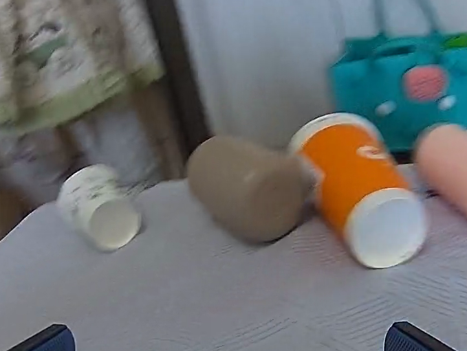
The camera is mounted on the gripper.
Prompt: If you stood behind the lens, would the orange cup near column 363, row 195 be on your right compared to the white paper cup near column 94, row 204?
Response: yes

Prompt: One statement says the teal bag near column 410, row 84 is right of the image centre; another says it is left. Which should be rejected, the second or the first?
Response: the second

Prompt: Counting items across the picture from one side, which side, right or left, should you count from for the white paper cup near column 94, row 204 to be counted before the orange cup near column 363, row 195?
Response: left

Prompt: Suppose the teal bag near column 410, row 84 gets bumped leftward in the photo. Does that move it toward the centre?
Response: yes

